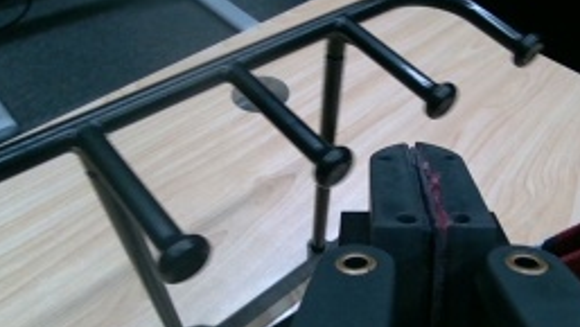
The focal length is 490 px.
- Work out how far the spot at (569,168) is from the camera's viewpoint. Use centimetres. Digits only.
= 37
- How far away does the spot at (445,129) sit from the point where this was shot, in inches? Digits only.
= 16
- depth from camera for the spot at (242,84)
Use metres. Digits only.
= 0.15
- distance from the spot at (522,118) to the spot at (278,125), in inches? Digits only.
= 13
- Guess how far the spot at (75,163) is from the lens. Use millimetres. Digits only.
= 383
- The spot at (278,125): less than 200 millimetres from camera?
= yes
